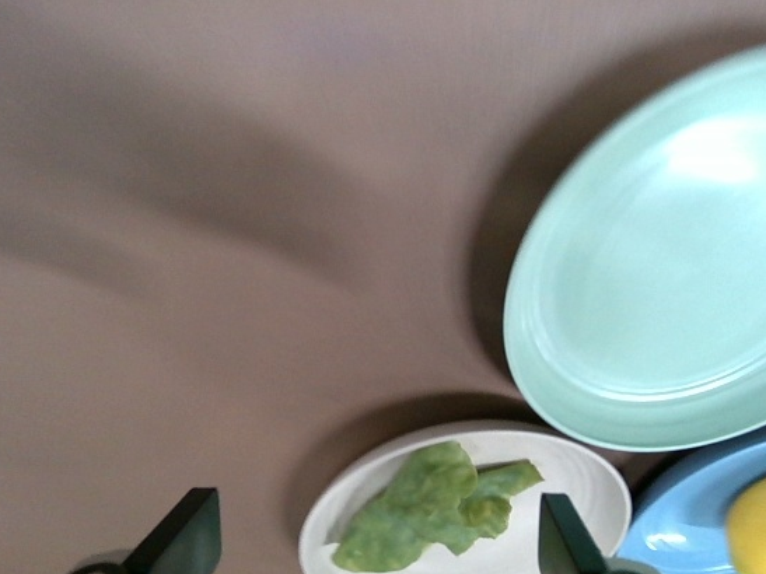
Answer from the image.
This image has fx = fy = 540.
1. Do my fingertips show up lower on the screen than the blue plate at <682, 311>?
yep
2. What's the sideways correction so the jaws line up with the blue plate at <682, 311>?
right 137 millimeters
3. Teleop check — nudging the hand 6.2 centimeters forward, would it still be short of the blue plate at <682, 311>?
yep
